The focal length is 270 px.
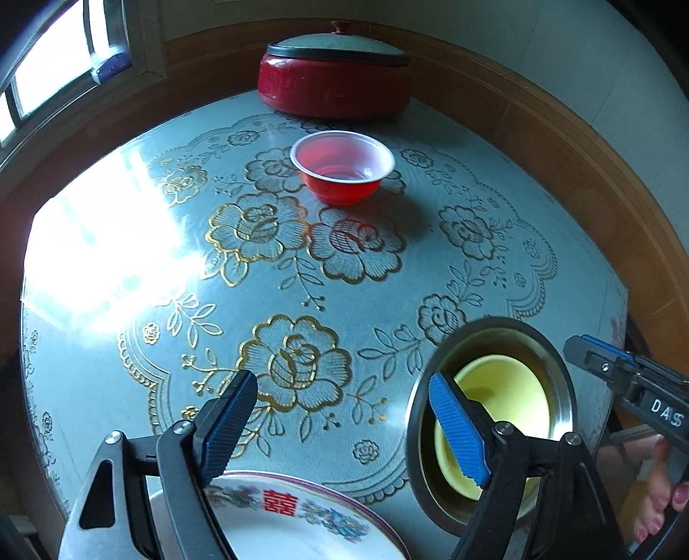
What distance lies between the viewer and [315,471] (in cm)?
17.8

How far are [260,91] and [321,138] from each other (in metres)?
0.28

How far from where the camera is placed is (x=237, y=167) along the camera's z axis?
0.33 metres

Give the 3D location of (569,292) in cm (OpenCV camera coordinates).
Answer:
(34.8, -1.1, 29.8)

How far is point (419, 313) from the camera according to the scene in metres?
0.25

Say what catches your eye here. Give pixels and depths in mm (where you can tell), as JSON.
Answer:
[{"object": "yellow bowl", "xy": [508, 388], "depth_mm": 193}, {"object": "metal bowl", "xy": [560, 379], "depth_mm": 174}, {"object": "red plastic bowl", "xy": [342, 166], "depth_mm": 323}, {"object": "lidded red pot", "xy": [334, 82], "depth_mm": 335}, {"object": "table", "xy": [129, 241], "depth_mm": 253}, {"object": "white plate", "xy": [302, 530]}]

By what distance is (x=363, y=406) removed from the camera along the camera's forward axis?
8.13 inches

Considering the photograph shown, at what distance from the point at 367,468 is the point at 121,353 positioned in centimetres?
25.6

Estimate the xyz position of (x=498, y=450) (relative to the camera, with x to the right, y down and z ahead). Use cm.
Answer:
(4.9, 4.7, 6.3)

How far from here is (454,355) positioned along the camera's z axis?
17.7 cm

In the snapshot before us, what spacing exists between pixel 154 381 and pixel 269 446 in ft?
0.40

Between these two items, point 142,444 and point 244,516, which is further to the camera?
point 244,516

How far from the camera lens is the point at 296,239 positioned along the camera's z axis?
0.28m

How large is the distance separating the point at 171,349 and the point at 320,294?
0.15 m

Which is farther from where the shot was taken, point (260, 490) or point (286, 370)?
point (286, 370)

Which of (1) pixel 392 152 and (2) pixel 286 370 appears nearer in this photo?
(2) pixel 286 370

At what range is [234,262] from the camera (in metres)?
0.26

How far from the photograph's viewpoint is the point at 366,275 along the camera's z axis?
0.867ft
